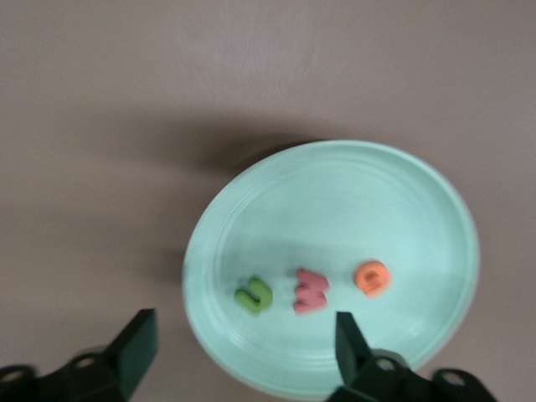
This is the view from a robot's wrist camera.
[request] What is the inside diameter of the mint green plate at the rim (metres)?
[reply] ~0.191 metres
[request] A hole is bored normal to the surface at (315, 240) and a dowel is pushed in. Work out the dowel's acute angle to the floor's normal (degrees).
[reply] ~1°
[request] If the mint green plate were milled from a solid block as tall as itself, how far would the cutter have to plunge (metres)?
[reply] ~0.022 metres
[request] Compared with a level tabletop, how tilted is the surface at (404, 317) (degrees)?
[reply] ~23°
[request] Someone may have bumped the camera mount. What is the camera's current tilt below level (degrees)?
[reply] ~73°
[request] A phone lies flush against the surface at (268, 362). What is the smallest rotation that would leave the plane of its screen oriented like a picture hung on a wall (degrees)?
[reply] ~59°
